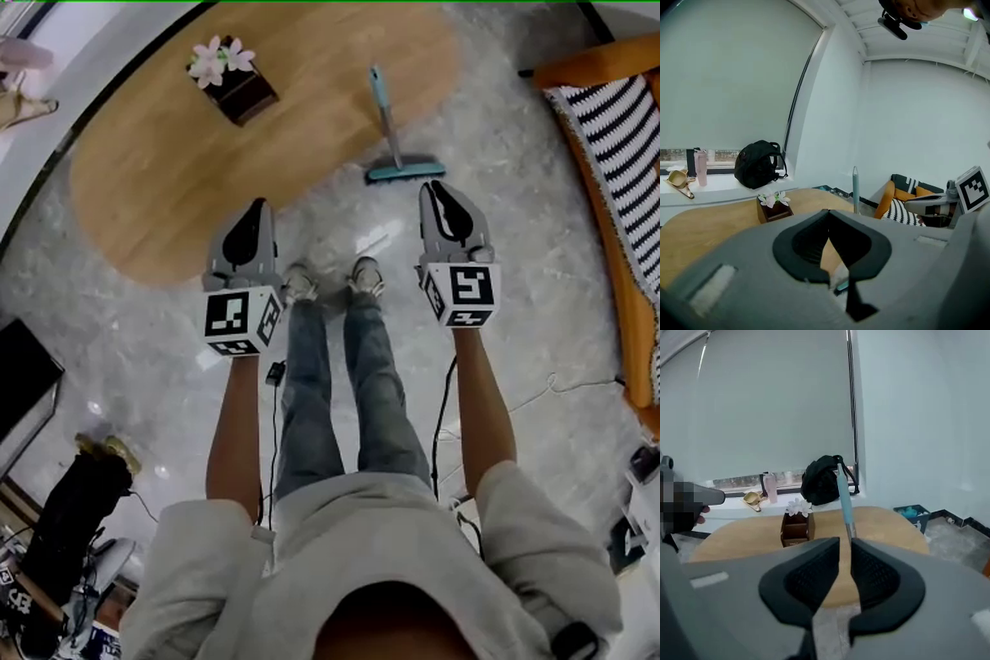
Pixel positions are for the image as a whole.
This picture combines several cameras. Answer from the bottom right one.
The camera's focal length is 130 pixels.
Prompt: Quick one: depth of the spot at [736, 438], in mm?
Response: ~1032 mm

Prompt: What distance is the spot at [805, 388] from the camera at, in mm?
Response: ~883 mm

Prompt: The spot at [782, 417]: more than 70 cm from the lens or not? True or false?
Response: true

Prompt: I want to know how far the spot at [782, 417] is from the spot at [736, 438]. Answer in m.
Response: ~0.485 m

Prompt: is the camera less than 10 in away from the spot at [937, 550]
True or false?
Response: false

